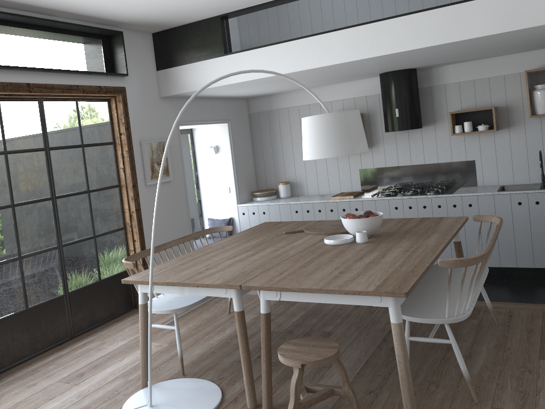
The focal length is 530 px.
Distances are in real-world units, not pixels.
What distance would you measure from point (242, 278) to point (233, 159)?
12.8ft

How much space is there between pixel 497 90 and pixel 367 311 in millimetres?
2966

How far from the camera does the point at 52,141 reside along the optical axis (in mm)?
4568

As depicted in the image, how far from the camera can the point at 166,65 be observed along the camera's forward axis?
18.2ft

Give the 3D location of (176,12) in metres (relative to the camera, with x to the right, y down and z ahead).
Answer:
(-0.91, -1.80, 4.84)

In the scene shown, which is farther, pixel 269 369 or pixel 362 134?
pixel 362 134

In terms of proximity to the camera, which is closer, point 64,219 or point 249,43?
point 64,219

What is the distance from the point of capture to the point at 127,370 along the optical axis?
394 centimetres

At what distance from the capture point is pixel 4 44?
4.14 metres

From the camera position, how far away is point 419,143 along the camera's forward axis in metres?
6.37

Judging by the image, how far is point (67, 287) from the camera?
4681mm

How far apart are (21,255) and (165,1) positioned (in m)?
2.45

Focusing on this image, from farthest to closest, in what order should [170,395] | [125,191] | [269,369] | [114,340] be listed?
[125,191] → [114,340] → [170,395] → [269,369]

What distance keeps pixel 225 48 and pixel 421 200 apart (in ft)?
8.73

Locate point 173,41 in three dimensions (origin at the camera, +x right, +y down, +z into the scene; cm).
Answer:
(-105, -172, 547)

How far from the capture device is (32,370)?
4115mm

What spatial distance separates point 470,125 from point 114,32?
3.86 metres

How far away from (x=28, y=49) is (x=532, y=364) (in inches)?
174

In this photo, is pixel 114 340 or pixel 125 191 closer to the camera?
pixel 114 340

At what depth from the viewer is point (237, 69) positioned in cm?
517

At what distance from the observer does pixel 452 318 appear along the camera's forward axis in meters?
3.05

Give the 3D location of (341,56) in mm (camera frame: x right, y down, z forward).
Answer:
(603, -1311, 4677)

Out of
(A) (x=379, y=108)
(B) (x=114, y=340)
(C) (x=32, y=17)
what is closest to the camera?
(C) (x=32, y=17)
